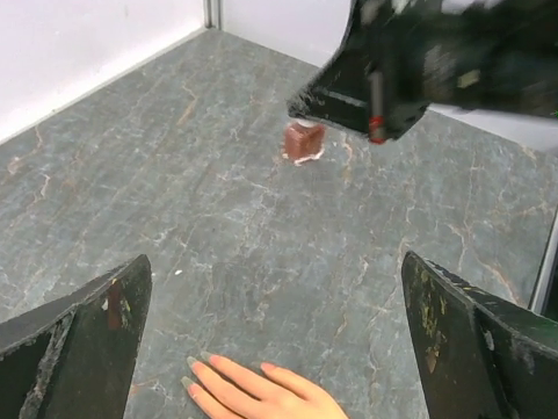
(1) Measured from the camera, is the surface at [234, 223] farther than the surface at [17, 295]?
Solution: yep
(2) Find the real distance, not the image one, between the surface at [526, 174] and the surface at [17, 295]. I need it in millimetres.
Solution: 686
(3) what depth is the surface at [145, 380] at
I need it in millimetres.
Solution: 429
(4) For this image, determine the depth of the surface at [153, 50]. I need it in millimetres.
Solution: 845
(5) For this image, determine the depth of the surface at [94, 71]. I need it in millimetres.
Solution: 765
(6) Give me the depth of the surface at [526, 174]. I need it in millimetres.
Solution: 667
